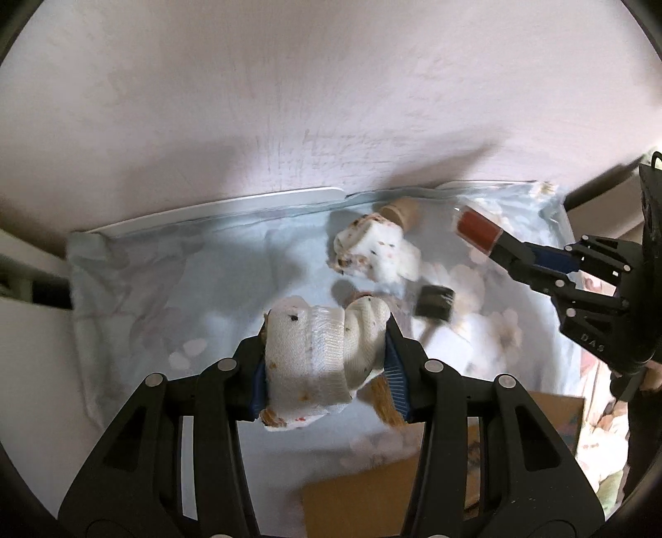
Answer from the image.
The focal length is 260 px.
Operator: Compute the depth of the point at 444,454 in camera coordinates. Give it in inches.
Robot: 1.7in
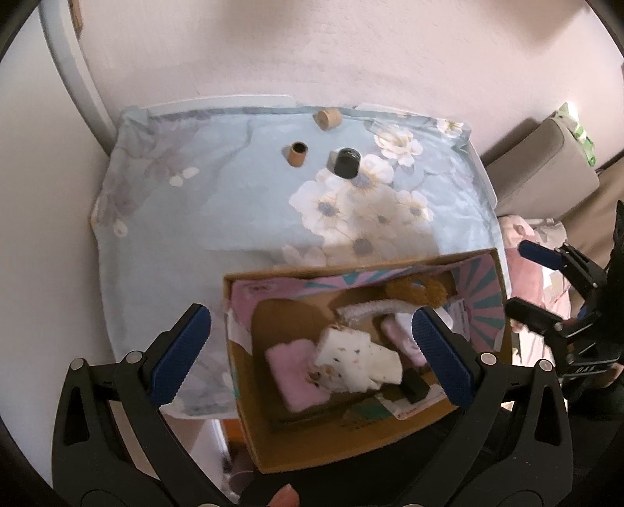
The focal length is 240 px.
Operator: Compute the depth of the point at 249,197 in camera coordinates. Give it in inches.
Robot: 12.7in
